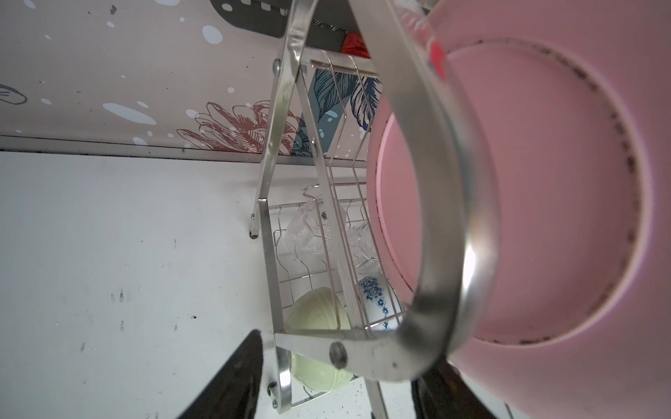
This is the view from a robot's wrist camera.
Question: How far away from the viewer does the point at (168, 258) sit? I need it in mm.
Answer: ~367 mm.

Question: What distance separates the point at (247, 261) from the camera? I need it in mm.
Answer: ~409 mm.

Question: does the point at (244, 265) sit further than 170 mm away from the lens
(Y/N)
Answer: Y.

Question: Depth check: which is nearer the camera, the point at (65, 143) or the point at (53, 302)?
Answer: The point at (53, 302).

Question: Identify whichever of the point at (233, 276) and the point at (340, 123) lies farther from the camera.
Answer: The point at (340, 123).

